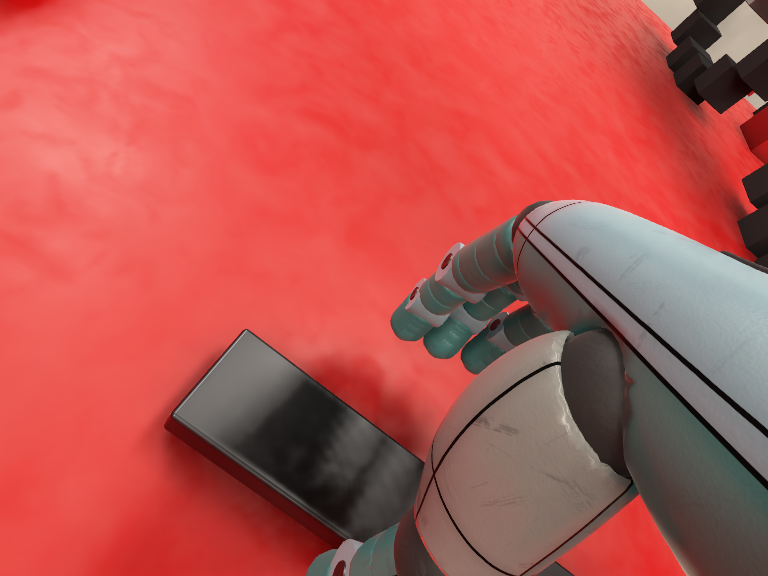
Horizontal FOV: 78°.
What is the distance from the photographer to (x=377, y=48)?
0.444 m

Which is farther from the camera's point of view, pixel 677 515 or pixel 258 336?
pixel 258 336

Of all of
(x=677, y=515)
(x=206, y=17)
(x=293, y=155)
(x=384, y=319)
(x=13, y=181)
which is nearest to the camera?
(x=677, y=515)

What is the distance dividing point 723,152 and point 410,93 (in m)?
0.848

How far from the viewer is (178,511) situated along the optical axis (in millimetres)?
184

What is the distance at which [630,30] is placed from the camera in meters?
1.091

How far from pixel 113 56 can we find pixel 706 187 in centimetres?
84.2

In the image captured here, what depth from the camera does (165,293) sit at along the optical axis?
0.734 feet

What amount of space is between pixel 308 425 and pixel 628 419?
0.154 meters

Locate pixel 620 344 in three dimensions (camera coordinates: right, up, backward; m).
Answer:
(0.040, -0.009, -0.080)

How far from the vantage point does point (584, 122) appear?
63.1cm

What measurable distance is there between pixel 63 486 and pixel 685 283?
201mm

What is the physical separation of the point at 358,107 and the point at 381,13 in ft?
0.562

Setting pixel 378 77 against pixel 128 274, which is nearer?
pixel 128 274

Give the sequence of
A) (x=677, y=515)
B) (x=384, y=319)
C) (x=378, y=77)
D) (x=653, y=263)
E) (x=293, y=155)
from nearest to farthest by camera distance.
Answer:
(x=677, y=515) < (x=653, y=263) < (x=384, y=319) < (x=293, y=155) < (x=378, y=77)

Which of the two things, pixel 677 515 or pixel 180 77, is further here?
pixel 180 77

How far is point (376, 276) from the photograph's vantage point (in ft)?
0.980

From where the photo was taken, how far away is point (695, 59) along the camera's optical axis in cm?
104.1

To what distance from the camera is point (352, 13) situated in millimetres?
453

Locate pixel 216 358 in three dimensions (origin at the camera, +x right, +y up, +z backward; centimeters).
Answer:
(-7.8, -3.3, -22.1)

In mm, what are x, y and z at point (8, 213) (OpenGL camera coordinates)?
(-162, 32, -206)

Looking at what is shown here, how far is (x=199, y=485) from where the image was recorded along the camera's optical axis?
19.2 centimetres

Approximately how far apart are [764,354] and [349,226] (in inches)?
10.32
